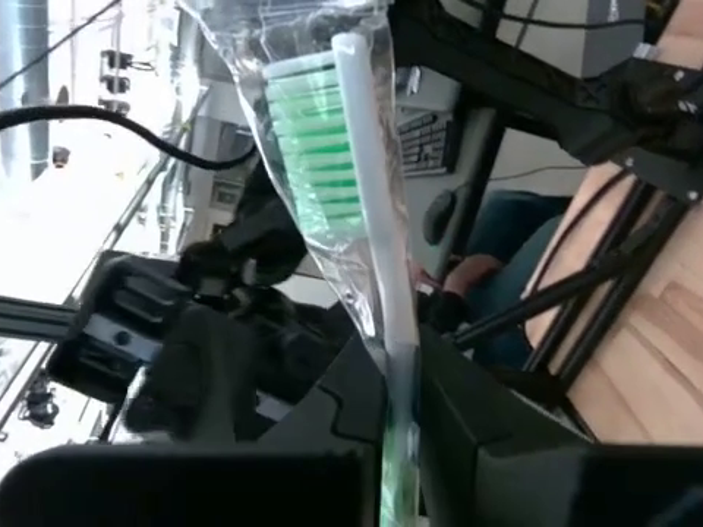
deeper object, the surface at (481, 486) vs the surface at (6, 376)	surface at (6, 376)
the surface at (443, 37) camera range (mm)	427
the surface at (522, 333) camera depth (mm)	772
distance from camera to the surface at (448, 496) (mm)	71
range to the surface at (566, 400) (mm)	658
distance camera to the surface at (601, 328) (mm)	609
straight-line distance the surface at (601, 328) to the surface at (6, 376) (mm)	3726
